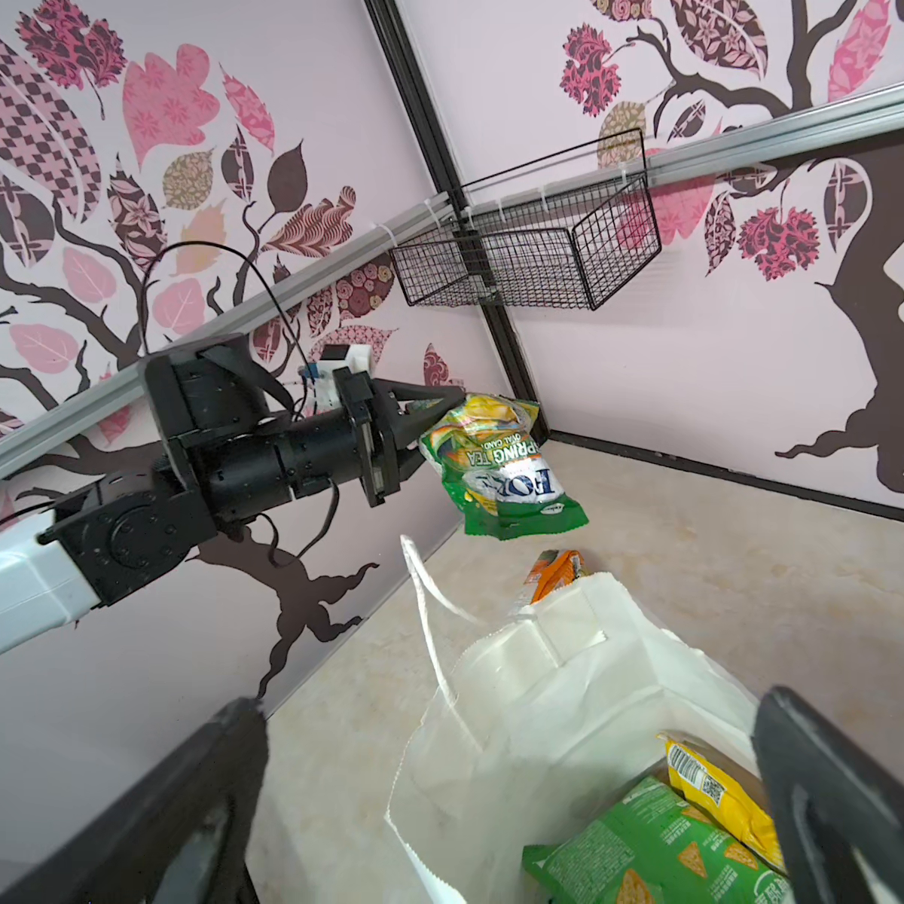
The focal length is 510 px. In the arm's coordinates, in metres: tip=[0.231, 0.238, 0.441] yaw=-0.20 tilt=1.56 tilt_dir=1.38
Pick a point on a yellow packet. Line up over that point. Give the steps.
Yellow packet: at (715, 782)
Going straight down, the gripper lands: below the picture
Error right in the picture ~ 0.044 m
Error up in the picture ~ 0.153 m
Picture right, in the arm's axes = (cos(yaw), sin(yaw)) = (cos(-0.20), sin(-0.20)) = (0.980, -0.199)
Picture up, in the arm's axes = (-sin(yaw), cos(yaw)) = (0.199, 0.980)
Move = error right * picture right + error up * picture up = 0.044 * (0.980, -0.199) + 0.153 * (0.199, 0.980) = (0.074, 0.141) m
Goal = tip + move = (0.231, 0.238) + (0.074, 0.141) = (0.305, 0.379) m
Distance to move = sqrt(0.074**2 + 0.141**2) = 0.159 m
Lined up to begin with (within 0.02 m)? 0.159 >= 0.02, so no
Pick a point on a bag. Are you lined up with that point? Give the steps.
Bag: at (551, 705)
Going straight down, the gripper lands: below the picture
Error right in the picture ~ -0.052 m
Error up in the picture ~ 0.178 m
Picture right, in the arm's axes = (cos(yaw), sin(yaw)) = (cos(-0.20), sin(-0.20)) = (0.980, -0.199)
Picture up, in the arm's axes = (-sin(yaw), cos(yaw)) = (0.199, 0.980)
Move = error right * picture right + error up * picture up = -0.052 * (0.980, -0.199) + 0.178 * (0.199, 0.980) = (-0.016, 0.185) m
Goal = tip + move = (0.231, 0.238) + (-0.016, 0.185) = (0.215, 0.423) m
Distance to move = sqrt((-0.016)**2 + 0.185**2) = 0.186 m
Lined up (within 0.02 m)? 0.186 >= 0.02, so no
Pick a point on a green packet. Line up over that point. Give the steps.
Green packet: at (643, 853)
Going straight down, the gripper lands: below the picture
Error right in the picture ~ -0.015 m
Error up in the picture ~ 0.115 m
Picture right, in the arm's axes = (cos(yaw), sin(yaw)) = (cos(-0.20), sin(-0.20)) = (0.980, -0.199)
Picture up, in the arm's axes = (-sin(yaw), cos(yaw)) = (0.199, 0.980)
Move = error right * picture right + error up * picture up = -0.015 * (0.980, -0.199) + 0.115 * (0.199, 0.980) = (0.008, 0.116) m
Goal = tip + move = (0.231, 0.238) + (0.008, 0.116) = (0.239, 0.354) m
Distance to move = sqrt(0.008**2 + 0.116**2) = 0.116 m
Lined up to begin with (within 0.02 m)? 0.116 >= 0.02, so no
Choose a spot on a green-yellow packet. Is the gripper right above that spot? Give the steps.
Green-yellow packet: at (504, 469)
Going straight down, the gripper lands: below the picture
Error right in the picture ~ -0.043 m
Error up in the picture ~ 0.285 m
Picture right, in the arm's axes = (cos(yaw), sin(yaw)) = (cos(-0.20), sin(-0.20)) = (0.980, -0.199)
Picture up, in the arm's axes = (-sin(yaw), cos(yaw)) = (0.199, 0.980)
Move = error right * picture right + error up * picture up = -0.043 * (0.980, -0.199) + 0.285 * (0.199, 0.980) = (0.015, 0.288) m
Goal = tip + move = (0.231, 0.238) + (0.015, 0.288) = (0.246, 0.526) m
Distance to move = sqrt(0.015**2 + 0.288**2) = 0.288 m
Lined up (within 0.02 m)? 0.288 >= 0.02, so no
